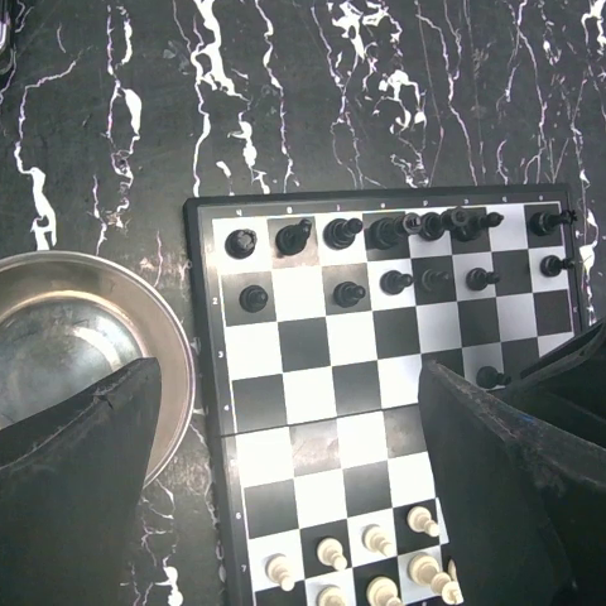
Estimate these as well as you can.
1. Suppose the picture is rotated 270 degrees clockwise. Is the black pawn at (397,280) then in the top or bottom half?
top
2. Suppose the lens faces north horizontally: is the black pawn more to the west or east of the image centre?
east
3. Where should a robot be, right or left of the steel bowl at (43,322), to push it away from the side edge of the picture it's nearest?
left
